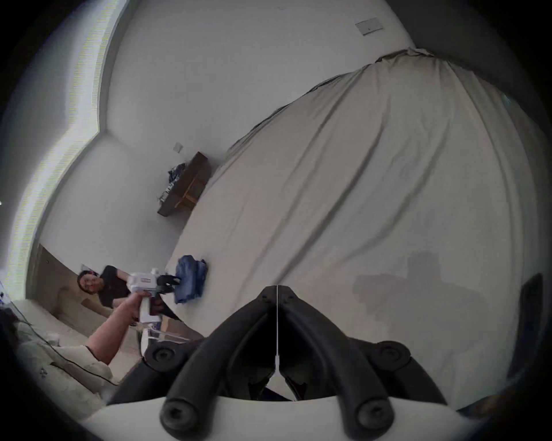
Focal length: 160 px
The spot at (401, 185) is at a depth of 25cm.
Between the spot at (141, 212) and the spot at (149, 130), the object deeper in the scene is the spot at (141, 212).
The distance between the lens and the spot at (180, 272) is 57cm.
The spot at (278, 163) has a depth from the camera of 63cm.
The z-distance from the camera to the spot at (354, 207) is 31cm.
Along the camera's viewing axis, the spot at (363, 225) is 27cm out.
